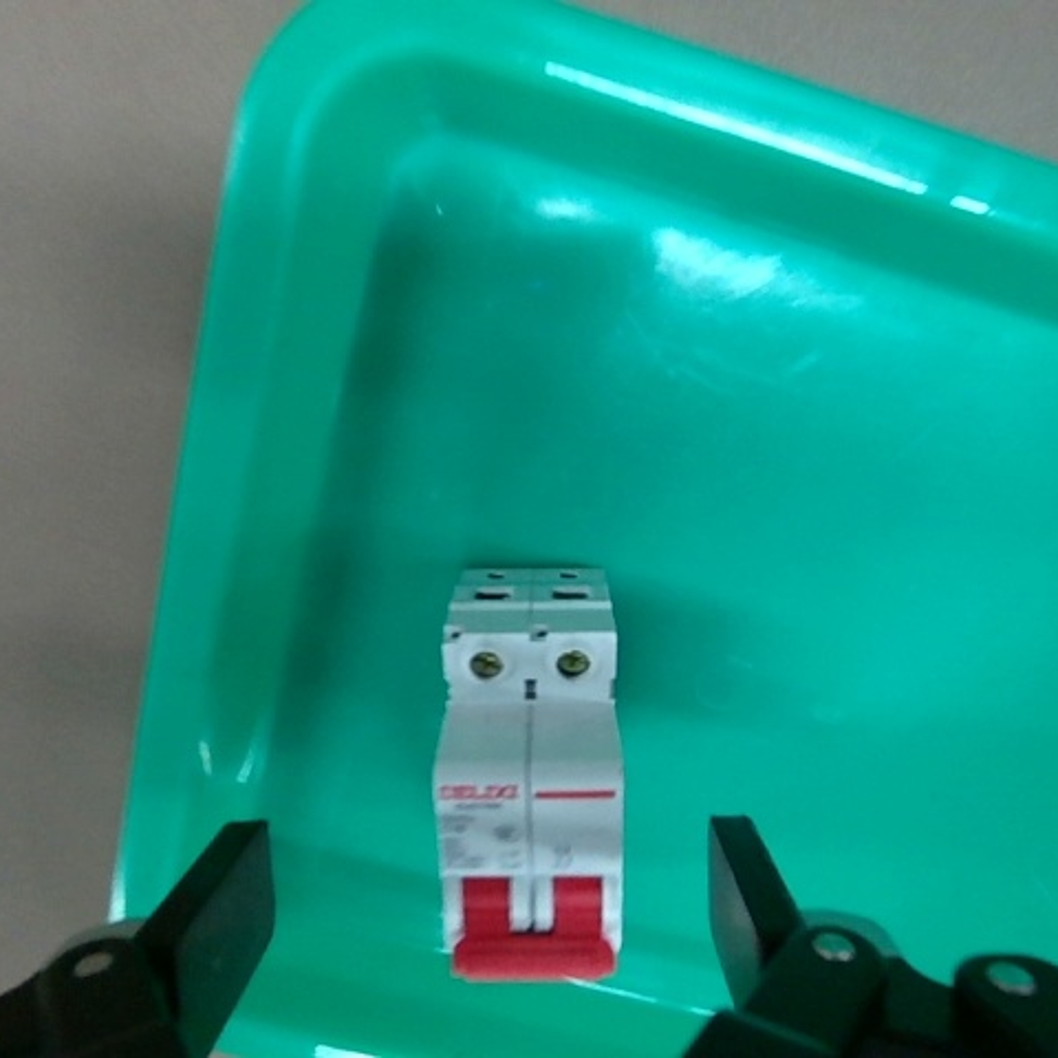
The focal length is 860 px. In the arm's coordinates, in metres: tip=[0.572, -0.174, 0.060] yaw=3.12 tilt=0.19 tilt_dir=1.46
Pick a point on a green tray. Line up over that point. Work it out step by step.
Green tray: pixel (935, 554)
Spot straight below the gripper: (489, 842)
Gap right in the picture ≈ 0.108 m
Gap up in the picture ≈ 0.036 m
Picture right, in the arm's axes = (cos(yaw), sin(yaw)) = (cos(3.12), sin(3.12)) = (-1.000, 0.022)
Picture up, in the arm's axes = (-sin(yaw), cos(yaw)) = (-0.022, -1.000)
Move = gap right × picture right + gap up × picture up = 0.108 × (-1.000, 0.022) + 0.036 × (-0.022, -1.000) = (-0.109, -0.034) m
New position = tip + move = (0.572, -0.174) + (-0.109, -0.034) = (0.463, -0.208) m
Length of the move = √((-0.109)² + (-0.034)²) = 0.114 m
Already lined up (within 0.02 m)? 0.114 ≥ 0.02, so no
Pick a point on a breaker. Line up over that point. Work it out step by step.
Breaker: pixel (530, 772)
Spot straight below the gripper: (489, 842)
Gap right in the picture ≈ 0.008 m
Gap up in the picture ≈ 0.015 m
Picture right, in the arm's axes = (cos(yaw), sin(yaw)) = (cos(3.12), sin(3.12)) = (-1.000, 0.022)
Picture up, in the arm's axes = (-sin(yaw), cos(yaw)) = (-0.022, -1.000)
Move = gap right × picture right + gap up × picture up = 0.008 × (-1.000, 0.022) + 0.015 × (-0.022, -1.000) = (-0.008, -0.015) m
New position = tip + move = (0.572, -0.174) + (-0.008, -0.015) = (0.564, -0.189) m
Length of the move = √((-0.008)² + (-0.015)²) = 0.017 m
Already lined up (within 0.02 m)? 0.017 < 0.02, so yes
